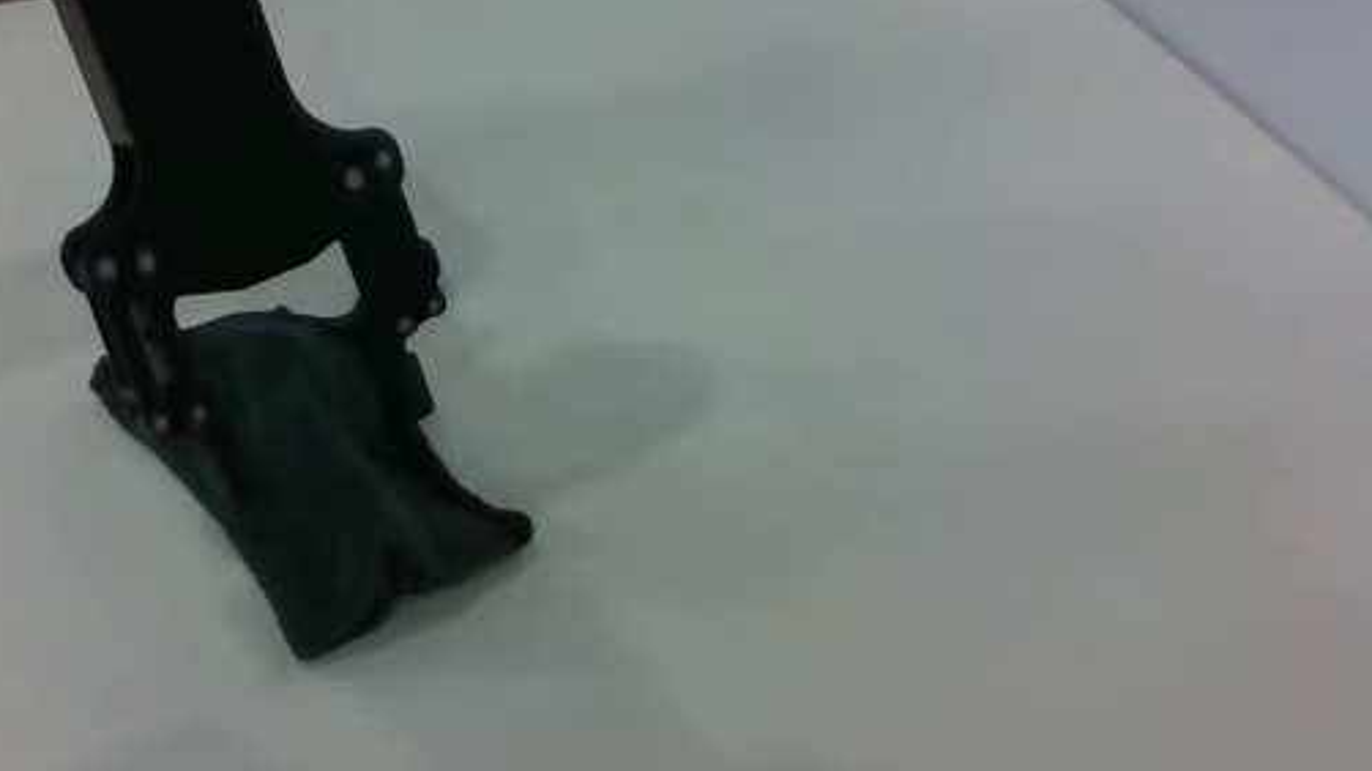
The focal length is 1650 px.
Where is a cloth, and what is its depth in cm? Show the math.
Position in the image: (321, 474)
Edge pixels: (222, 521), (417, 376)
Span in pixels = sqrt((417 - 222)^2 + (521 - 376)^2) = 243 px
Actual span: about 7.0 cm
Distance from the camera = focal length * actual span / span in pixels = 1650 * 7.0 / 243 = 47.5 cm
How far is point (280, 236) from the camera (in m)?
0.383
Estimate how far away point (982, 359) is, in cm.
51.6
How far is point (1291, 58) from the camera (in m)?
0.588
